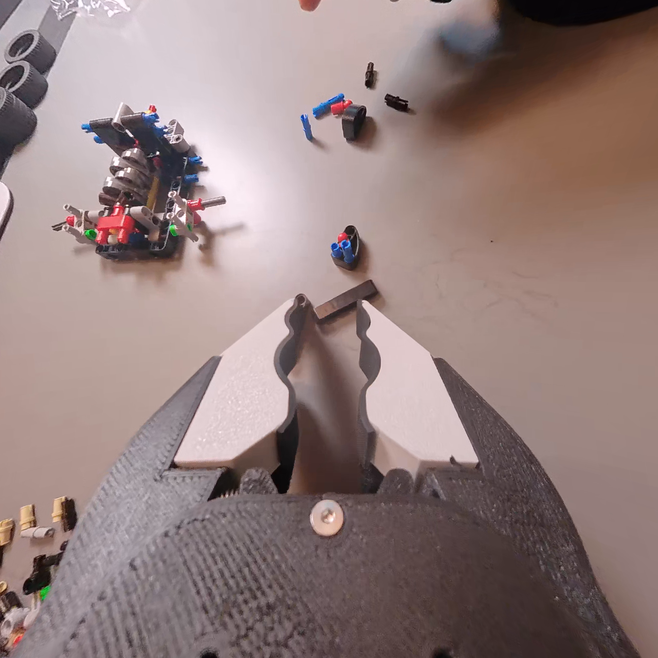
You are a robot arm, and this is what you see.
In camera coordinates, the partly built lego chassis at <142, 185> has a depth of 18.3 centimeters.
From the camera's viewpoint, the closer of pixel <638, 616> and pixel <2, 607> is pixel <638, 616>.
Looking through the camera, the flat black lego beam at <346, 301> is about 15.5 centimeters away.
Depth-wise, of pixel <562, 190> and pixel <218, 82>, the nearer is pixel <562, 190>.
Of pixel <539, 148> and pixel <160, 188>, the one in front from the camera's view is pixel <539, 148>.
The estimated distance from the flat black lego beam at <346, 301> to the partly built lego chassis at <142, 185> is 15.7 centimeters.
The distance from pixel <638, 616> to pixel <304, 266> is 21.0 centimeters.
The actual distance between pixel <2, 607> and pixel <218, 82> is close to 36.7 centimeters.
